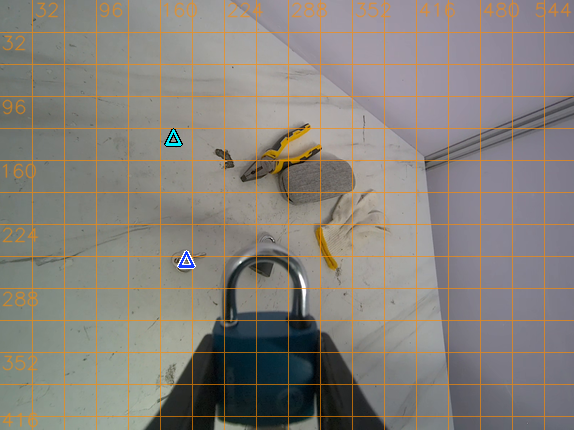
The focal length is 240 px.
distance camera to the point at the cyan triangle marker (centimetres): 29.0
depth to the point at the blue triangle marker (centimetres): 26.8
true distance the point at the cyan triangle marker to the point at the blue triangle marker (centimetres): 14.2
